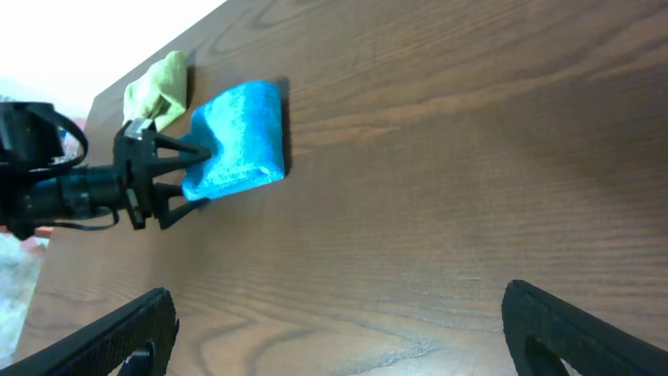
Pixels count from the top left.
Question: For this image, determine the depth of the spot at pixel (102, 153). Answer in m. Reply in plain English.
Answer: The photo places the spot at pixel (102, 153) at a depth of 0.785 m.

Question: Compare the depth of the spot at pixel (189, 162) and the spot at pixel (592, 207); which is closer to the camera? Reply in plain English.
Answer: From the camera's viewpoint, the closer of the spot at pixel (189, 162) and the spot at pixel (592, 207) is the spot at pixel (592, 207).

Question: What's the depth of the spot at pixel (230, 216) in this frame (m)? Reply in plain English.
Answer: Along the camera's viewing axis, the spot at pixel (230, 216) is 0.423 m out.

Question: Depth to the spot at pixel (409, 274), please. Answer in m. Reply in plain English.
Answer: Looking through the camera, the spot at pixel (409, 274) is about 0.264 m away.

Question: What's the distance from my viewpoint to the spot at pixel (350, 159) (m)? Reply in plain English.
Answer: From the look of it, the spot at pixel (350, 159) is 0.333 m from the camera.

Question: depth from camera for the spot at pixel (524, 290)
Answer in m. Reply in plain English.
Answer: The depth of the spot at pixel (524, 290) is 0.084 m.

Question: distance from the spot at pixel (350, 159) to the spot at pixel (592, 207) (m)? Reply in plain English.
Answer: The actual distance between the spot at pixel (350, 159) and the spot at pixel (592, 207) is close to 0.194 m.

